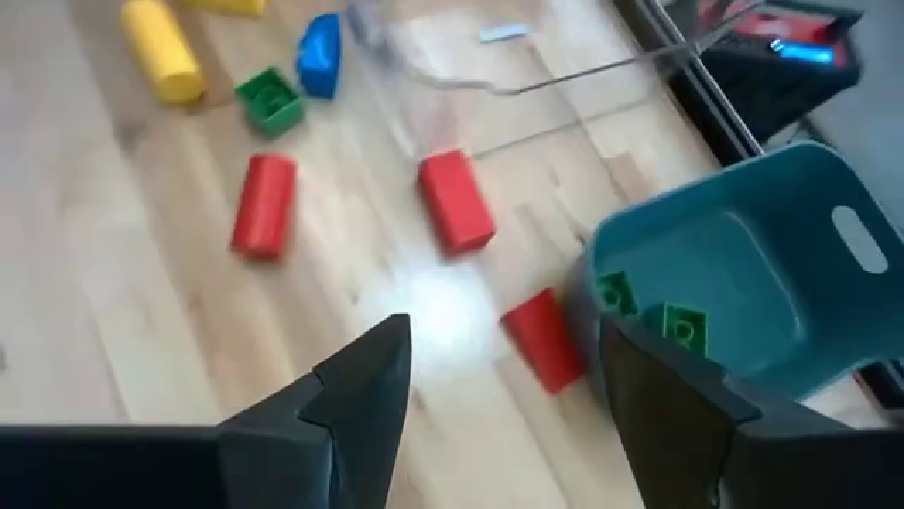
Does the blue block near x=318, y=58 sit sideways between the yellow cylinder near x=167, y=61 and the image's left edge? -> no
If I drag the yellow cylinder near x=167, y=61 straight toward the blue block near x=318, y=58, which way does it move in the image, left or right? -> right
